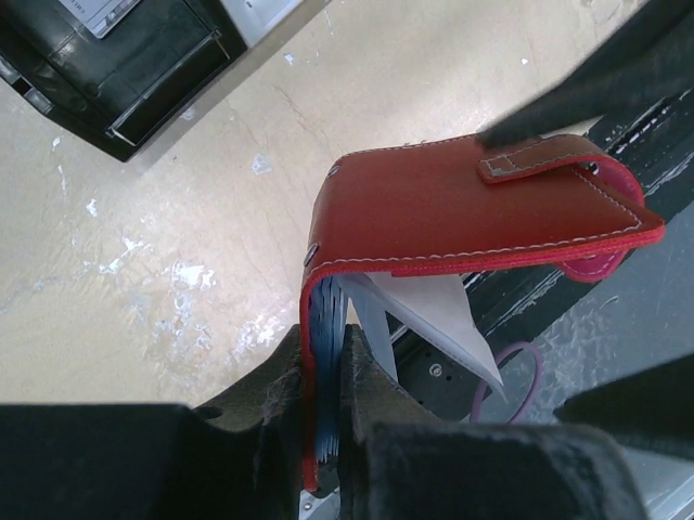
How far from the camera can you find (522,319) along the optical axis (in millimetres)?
451

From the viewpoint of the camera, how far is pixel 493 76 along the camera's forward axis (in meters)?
0.375

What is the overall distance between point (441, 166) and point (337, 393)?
0.083 m

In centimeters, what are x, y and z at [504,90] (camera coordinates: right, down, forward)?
(13.9, -15.8, 38.1)

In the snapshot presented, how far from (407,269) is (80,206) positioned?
0.324 m

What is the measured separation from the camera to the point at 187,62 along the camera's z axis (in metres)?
0.275

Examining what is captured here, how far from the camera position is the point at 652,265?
0.478 meters

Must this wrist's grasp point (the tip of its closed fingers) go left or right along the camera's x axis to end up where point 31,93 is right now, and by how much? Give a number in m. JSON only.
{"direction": "left", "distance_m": 0.168}

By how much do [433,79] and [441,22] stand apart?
45 mm

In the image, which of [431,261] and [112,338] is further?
[112,338]

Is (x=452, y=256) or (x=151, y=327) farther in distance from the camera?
(x=151, y=327)

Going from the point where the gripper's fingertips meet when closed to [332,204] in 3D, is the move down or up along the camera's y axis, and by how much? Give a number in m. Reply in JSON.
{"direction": "up", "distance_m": 0.042}

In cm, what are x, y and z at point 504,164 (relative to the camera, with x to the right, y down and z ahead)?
(4.5, -2.9, 12.4)

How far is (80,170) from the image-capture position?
315 millimetres

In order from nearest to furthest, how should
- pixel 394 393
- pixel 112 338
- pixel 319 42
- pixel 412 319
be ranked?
pixel 394 393 → pixel 412 319 → pixel 319 42 → pixel 112 338

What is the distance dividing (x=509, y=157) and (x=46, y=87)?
265mm

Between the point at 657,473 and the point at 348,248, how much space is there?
0.727 m

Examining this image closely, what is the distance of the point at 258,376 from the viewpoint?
0.095 meters

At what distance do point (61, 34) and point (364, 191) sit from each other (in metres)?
0.290

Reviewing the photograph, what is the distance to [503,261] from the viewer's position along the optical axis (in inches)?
3.45

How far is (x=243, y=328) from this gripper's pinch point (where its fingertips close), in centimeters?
25.5

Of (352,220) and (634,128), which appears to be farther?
(634,128)

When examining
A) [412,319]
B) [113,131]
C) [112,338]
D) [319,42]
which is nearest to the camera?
[412,319]

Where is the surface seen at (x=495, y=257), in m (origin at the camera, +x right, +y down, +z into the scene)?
(0.030, -0.001, 0.088)

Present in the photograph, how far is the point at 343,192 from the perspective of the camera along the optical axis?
0.432ft

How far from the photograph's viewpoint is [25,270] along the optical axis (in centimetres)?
32.5

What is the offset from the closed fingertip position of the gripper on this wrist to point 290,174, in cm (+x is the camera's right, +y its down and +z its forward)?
(-4.4, -10.0, 20.7)
